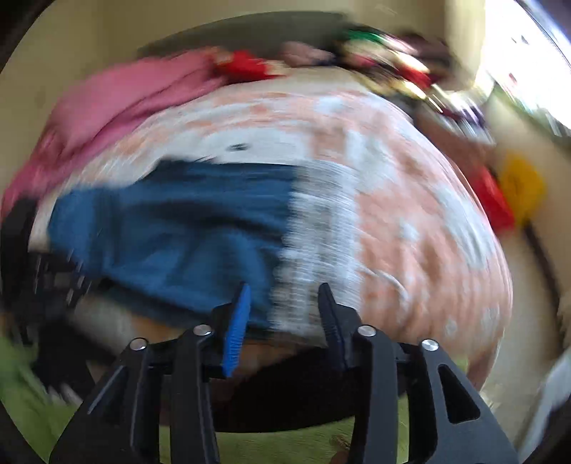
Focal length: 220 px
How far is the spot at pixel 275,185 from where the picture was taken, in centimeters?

Maybe 27.2 cm.

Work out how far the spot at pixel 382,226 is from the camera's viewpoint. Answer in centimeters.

Around 23.7 cm.

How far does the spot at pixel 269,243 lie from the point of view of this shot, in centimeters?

About 21.9 cm.

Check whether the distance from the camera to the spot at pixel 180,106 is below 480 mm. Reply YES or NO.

NO

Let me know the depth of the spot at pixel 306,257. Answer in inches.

About 8.2 in.

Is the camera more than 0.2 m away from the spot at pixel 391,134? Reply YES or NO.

YES

